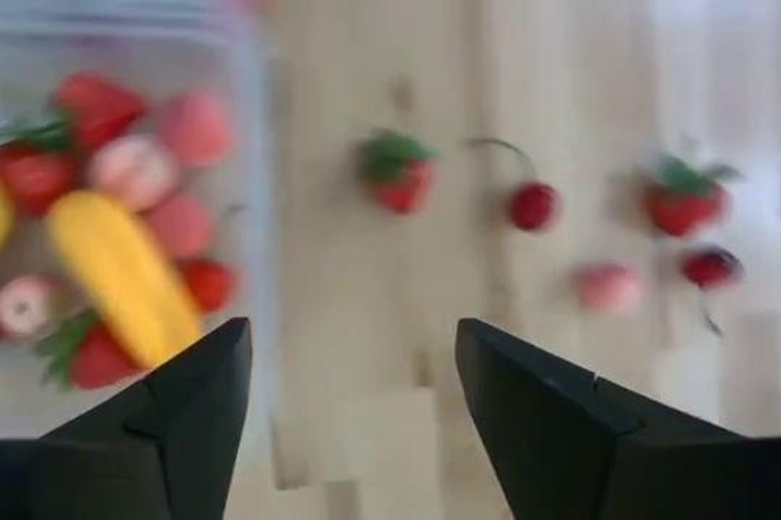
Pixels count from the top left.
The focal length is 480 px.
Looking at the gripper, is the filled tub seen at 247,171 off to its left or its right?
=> Left for the filled tub seen at 247,171.
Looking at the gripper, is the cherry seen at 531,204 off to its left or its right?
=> Right for the cherry seen at 531,204.
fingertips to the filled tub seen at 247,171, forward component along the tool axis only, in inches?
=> The filled tub seen at 247,171 is 5.5 inches ahead.
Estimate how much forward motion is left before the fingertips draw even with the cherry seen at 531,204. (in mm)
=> About 133 millimetres.
